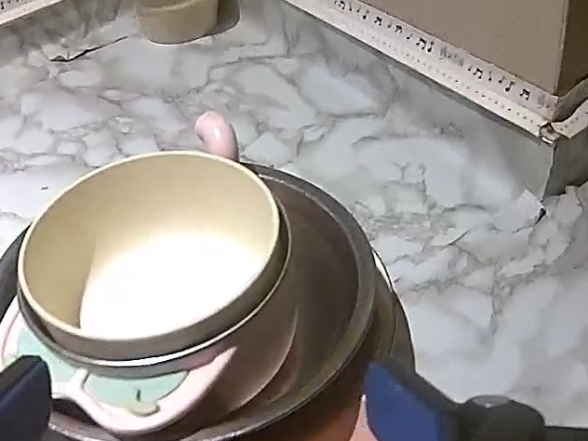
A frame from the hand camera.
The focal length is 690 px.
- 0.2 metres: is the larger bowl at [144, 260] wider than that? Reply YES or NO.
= NO
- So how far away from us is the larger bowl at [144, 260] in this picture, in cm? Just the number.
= 32.5
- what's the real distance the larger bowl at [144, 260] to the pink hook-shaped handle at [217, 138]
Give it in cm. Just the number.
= 7.0
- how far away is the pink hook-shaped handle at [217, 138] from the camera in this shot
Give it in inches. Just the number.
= 13.5
